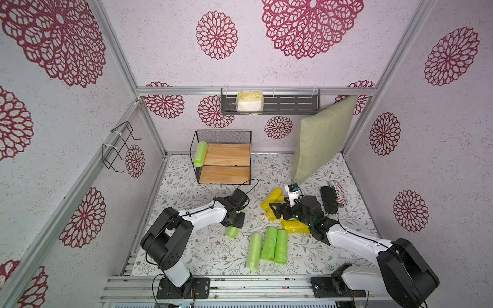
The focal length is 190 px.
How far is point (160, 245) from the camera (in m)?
0.466
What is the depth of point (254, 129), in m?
1.150
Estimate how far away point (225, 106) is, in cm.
92.2
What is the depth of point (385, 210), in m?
0.928
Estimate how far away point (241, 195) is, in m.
0.742
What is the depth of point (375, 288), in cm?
53.2
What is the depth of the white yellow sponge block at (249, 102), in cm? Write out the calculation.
Physical size ~ 11.5 cm
Edge pixels: (249, 90), (249, 114)
Apparent size = 114 - 90 = 24 px
Depth = focal length * physical size / apparent size = 190 * 11.5 / 24 = 91.0 cm
